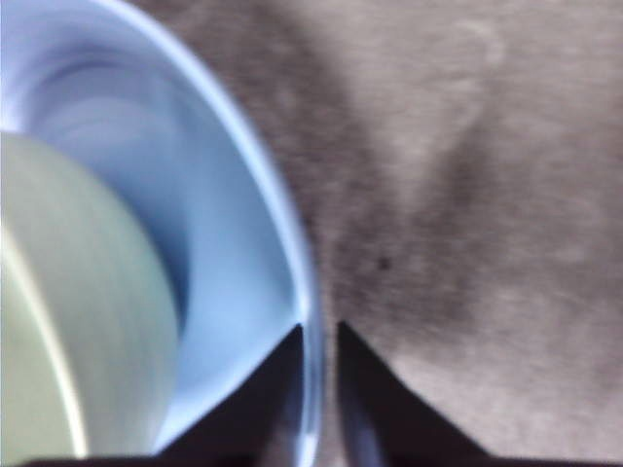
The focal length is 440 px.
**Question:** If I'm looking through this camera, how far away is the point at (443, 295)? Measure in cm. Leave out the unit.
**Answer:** 11.1

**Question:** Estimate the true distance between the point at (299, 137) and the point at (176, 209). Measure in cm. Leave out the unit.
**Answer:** 4.9

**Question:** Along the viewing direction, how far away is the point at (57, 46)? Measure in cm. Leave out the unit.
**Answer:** 14.5

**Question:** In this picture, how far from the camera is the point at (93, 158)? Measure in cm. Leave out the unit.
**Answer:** 15.3

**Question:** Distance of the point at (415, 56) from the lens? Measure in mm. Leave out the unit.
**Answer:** 101

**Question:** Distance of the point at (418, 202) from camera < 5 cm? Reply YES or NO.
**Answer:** NO

